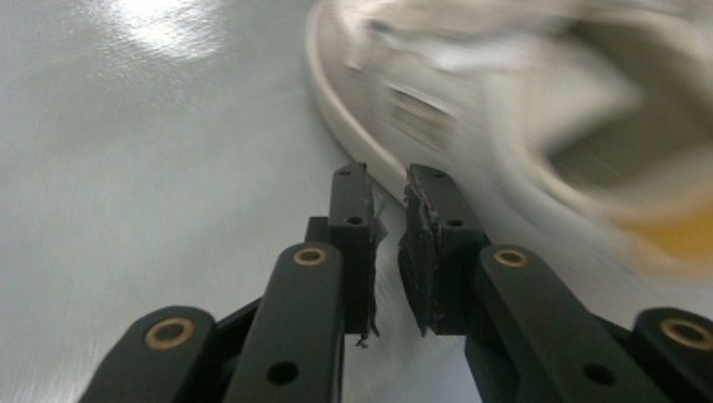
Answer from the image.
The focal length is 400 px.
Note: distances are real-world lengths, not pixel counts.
distance from the point at 301,70 to the point at 502,199: 4.1 inches
distance from the point at 108,307 to the point at 445,70: 4.8 inches
distance from the point at 440,39 to the point at 159,267: 4.3 inches
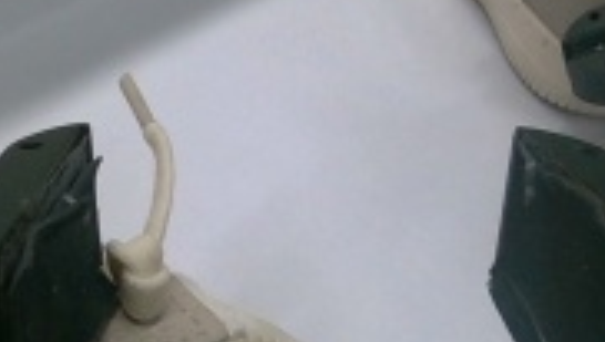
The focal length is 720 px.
distance from the point at 543,270 to the point at 84,247: 2.3 inches
distance from the point at 31,190 to the point at 513,11: 8.9 inches
distance from the point at 533,151 to the point at 257,263: 4.2 inches
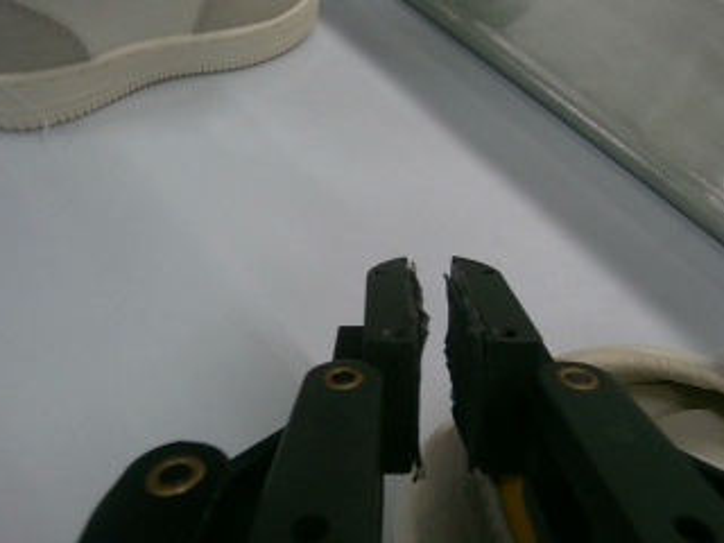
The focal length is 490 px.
distance from the point at 652,75 to the point at 127,107: 11.0 inches
distance from the point at 114,23 to the point at 664,240: 9.0 inches
distance from the point at 562,204 to the point at 347,184: 3.6 inches
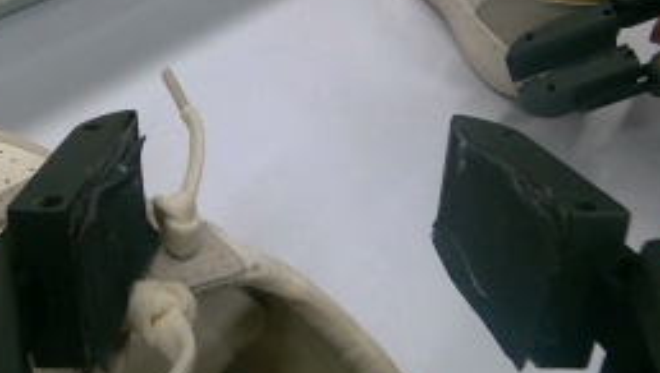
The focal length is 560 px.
distance from the point at 280,353 to the point at 103,195: 2.7 inches
distance from the point at 259,62 to the point at 479,24: 4.1 inches
distance from the point at 651,70 to the point at 257,157: 5.6 inches
